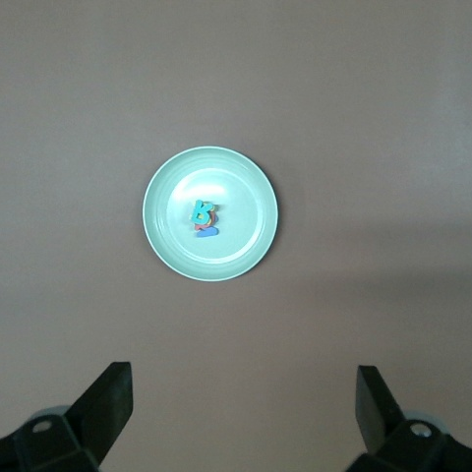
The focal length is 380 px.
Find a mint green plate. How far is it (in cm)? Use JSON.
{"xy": [212, 174], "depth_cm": 57.7}
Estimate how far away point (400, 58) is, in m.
0.56
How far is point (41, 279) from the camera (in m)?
0.60
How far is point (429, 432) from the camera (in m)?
0.10
